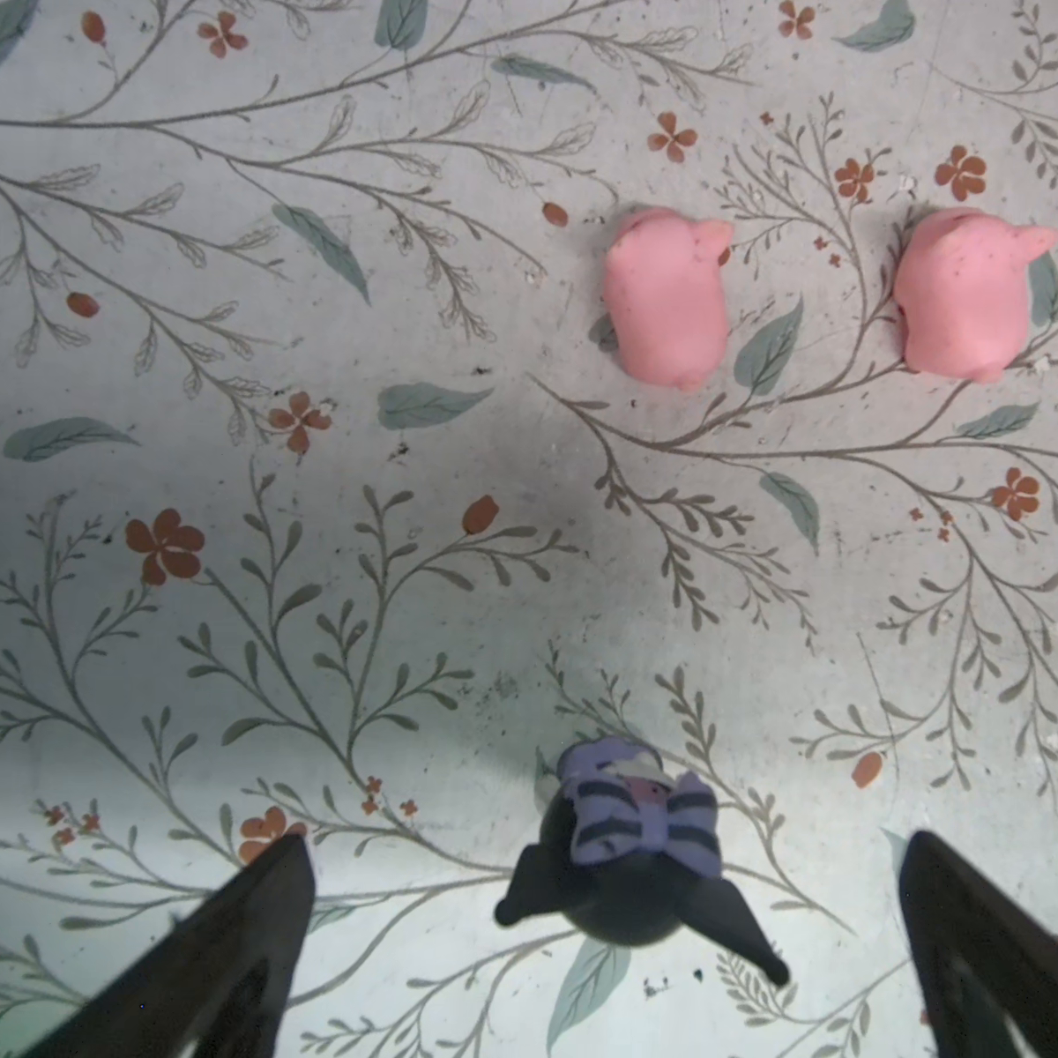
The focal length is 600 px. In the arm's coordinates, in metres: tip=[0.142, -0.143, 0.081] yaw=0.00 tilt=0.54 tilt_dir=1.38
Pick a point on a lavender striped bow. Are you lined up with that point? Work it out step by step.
Lavender striped bow: pixel (637, 825)
Spot straight below the gripper: (589, 825)
Gap right in the picture ~ 0.010 m
Gap up in the picture ~ -0.001 m
Picture right, in the arm's axes = (cos(yaw), sin(yaw)) = (cos(0.00), sin(0.00)) = (1.000, 0.000)
Picture up, in the arm's axes = (-sin(yaw), cos(yaw)) = (0.000, 1.000)
Move = gap right * picture right + gap up * picture up = 0.010 * (1.000, 0.000) + (-0.001) * (0.000, 1.000) = (0.010, -0.001) m
New position = tip + move = (0.142, -0.143) + (0.010, -0.001) = (0.152, -0.144) m
Distance to move = sqrt(0.010**2 + (-0.001)**2) = 0.010 m
Lined up (within 0.02 m)? 0.010 < 0.02, so yes
